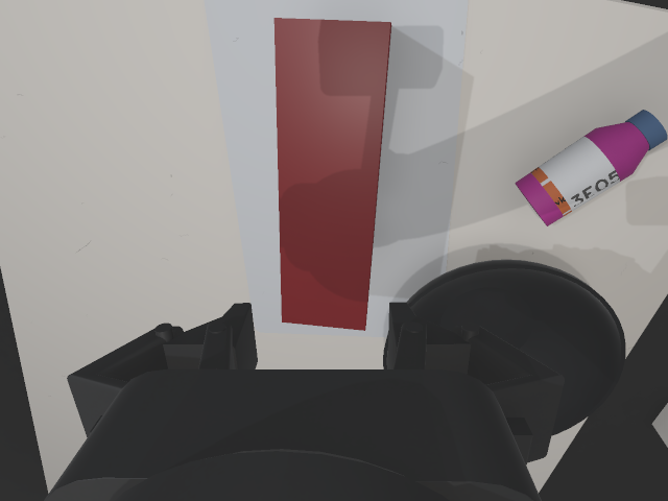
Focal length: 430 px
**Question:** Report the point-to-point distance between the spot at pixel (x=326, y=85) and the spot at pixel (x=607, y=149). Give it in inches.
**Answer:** 9.3

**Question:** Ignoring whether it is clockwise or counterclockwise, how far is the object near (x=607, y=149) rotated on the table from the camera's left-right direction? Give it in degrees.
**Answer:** 42

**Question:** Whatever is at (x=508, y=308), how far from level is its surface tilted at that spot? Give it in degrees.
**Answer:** 0

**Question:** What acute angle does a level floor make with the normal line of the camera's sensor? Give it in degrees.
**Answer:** 62

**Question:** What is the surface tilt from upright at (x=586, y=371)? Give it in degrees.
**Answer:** 36

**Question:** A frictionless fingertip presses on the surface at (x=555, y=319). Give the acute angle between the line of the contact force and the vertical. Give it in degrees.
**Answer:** 35

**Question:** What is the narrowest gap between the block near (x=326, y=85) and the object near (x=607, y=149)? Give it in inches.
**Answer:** 4.7

